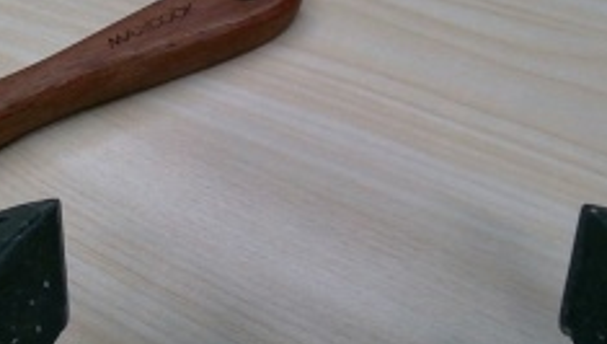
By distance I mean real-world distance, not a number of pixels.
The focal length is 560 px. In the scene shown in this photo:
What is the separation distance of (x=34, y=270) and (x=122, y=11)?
4.54 inches

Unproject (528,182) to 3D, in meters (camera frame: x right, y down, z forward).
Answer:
(0.056, 0.003, 0.147)

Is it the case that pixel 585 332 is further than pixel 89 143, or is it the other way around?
pixel 89 143

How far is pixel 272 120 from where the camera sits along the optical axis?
152 millimetres

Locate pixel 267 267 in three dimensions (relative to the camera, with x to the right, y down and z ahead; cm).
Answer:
(-0.9, 2.2, 12.9)

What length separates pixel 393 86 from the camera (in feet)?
0.528

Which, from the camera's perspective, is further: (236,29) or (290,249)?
(236,29)

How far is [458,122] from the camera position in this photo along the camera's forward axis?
156 mm

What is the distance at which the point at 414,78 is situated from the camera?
163mm

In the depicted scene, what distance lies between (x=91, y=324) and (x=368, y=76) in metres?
0.099

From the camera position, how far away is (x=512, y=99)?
161mm

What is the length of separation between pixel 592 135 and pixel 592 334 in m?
0.082

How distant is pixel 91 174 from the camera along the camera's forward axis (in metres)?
0.139

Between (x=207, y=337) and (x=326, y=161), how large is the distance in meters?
0.054

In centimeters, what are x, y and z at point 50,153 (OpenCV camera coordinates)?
(-6.6, -0.5, 14.1)

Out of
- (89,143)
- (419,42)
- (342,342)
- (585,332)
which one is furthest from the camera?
(419,42)

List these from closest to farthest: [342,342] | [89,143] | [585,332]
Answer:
[585,332]
[342,342]
[89,143]

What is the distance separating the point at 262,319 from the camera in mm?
122

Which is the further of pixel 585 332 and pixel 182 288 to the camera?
pixel 182 288

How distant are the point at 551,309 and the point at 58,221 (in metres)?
0.106

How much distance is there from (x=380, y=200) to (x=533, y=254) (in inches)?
1.46

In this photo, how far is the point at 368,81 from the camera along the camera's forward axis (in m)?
0.162

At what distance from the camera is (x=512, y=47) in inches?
6.76
